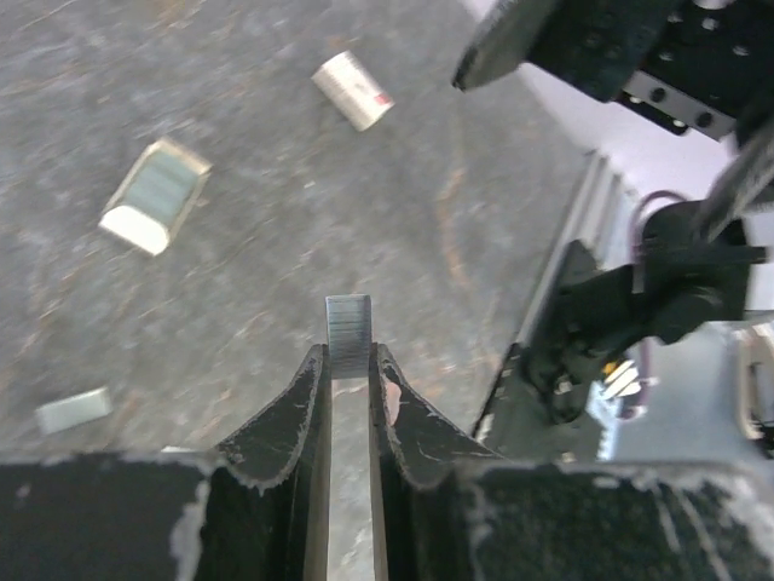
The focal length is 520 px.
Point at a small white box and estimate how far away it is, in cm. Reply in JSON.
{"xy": [344, 81], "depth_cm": 38.8}
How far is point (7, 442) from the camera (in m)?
0.203
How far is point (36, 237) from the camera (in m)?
0.237
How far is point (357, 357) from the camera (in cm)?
14.2
